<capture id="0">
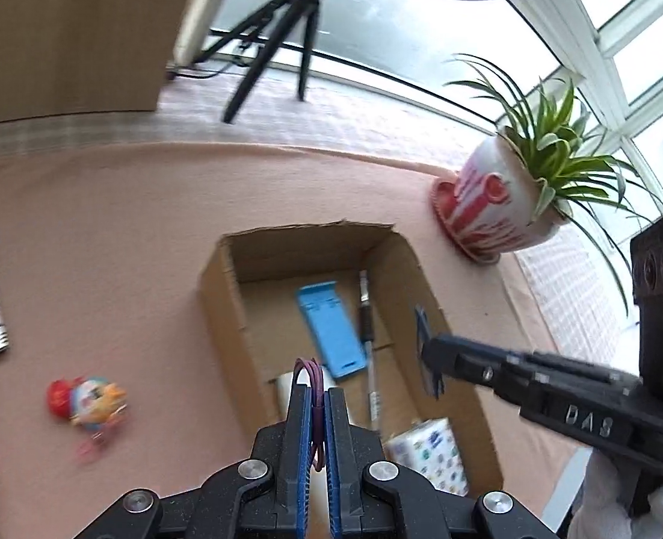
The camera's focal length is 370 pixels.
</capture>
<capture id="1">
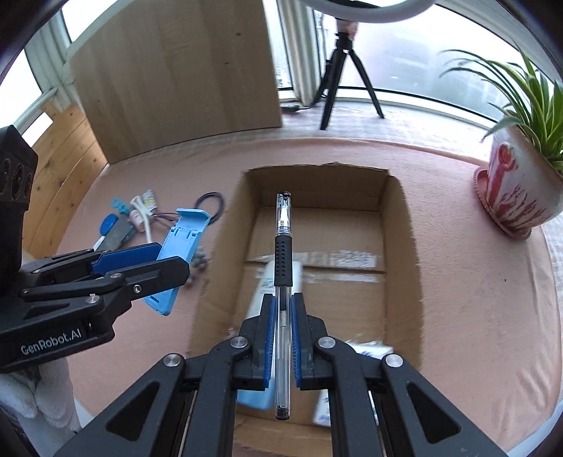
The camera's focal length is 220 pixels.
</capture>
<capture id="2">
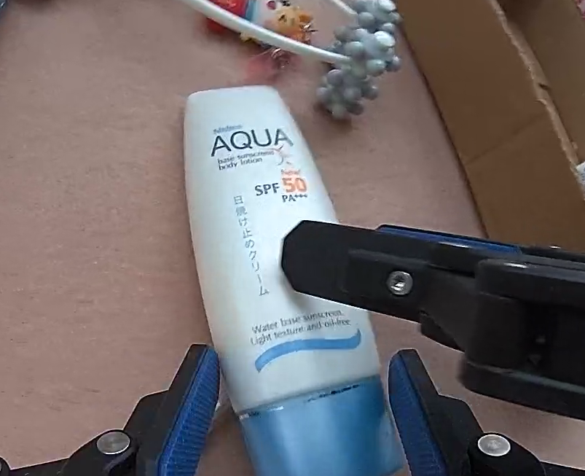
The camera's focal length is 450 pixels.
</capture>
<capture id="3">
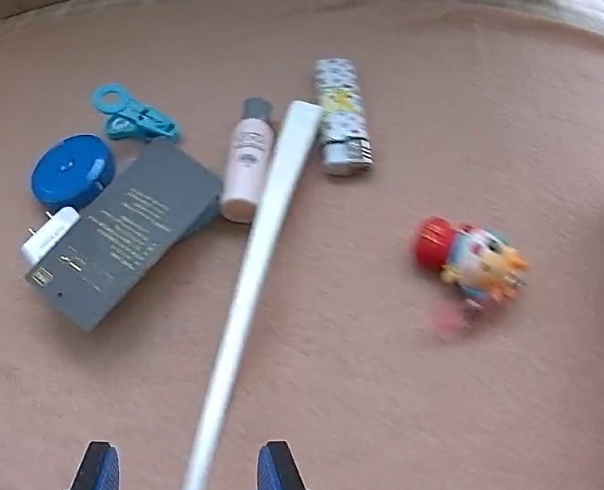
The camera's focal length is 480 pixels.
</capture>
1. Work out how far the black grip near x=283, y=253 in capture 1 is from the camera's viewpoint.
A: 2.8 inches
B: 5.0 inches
B
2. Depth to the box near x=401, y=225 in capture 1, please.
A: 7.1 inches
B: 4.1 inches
A
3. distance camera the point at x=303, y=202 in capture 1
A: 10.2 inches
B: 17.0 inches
A
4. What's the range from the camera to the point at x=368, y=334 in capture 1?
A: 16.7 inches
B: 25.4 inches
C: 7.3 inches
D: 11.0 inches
C
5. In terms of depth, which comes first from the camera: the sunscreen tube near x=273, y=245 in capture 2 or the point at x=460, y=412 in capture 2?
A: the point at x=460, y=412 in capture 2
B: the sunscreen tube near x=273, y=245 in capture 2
A
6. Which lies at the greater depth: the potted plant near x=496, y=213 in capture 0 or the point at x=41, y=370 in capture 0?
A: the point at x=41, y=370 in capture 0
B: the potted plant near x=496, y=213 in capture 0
B
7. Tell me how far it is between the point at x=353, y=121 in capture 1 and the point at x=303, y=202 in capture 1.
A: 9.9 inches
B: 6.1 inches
A
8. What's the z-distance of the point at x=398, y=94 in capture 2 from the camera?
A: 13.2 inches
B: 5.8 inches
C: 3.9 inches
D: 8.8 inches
D
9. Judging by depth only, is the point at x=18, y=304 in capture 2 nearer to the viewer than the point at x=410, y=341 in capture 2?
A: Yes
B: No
A
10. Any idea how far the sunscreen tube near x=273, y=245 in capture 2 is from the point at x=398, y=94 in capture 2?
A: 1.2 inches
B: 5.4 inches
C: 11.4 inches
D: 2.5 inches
B
